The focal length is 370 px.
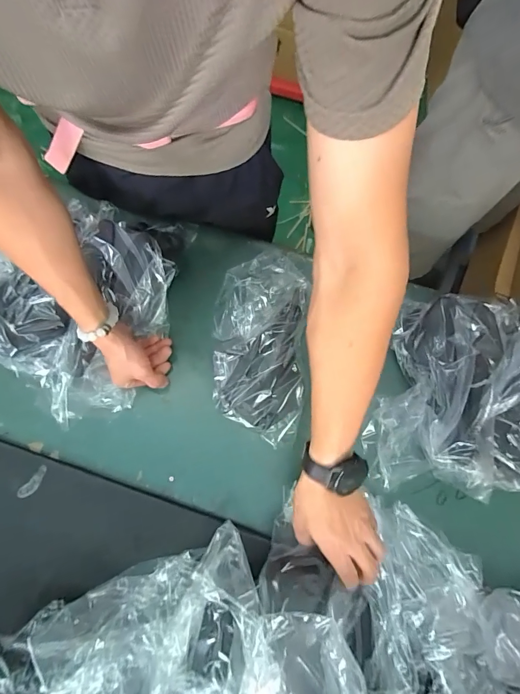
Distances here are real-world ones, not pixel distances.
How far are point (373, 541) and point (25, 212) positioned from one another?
511 millimetres

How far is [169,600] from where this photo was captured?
443 mm

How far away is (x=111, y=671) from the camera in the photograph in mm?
386

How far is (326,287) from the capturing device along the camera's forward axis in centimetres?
32.5

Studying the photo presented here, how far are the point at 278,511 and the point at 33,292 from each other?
474 millimetres

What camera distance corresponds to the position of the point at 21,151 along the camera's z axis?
35.2 cm

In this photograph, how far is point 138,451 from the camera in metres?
0.556

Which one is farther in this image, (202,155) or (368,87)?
(202,155)

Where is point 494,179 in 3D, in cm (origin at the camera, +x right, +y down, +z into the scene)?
(38.3, -27.3, 60.6)

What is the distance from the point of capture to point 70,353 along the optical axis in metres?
0.545

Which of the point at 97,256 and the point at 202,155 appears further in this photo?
the point at 97,256

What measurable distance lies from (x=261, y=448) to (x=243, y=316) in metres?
0.211

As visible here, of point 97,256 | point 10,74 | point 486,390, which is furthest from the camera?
point 97,256

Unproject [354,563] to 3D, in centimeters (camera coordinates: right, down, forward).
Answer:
(10.7, 24.5, 42.1)

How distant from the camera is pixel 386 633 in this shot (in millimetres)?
426

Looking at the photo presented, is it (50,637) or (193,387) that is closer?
(50,637)

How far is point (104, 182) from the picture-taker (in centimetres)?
60.3

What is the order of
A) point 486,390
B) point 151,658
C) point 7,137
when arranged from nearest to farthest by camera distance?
point 7,137
point 151,658
point 486,390

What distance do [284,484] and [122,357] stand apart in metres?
0.297

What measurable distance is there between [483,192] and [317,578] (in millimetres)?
645

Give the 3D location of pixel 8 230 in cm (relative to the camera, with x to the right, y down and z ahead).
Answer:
(-24.5, -11.3, 36.3)

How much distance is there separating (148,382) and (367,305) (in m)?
0.362

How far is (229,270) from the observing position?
25.17 inches
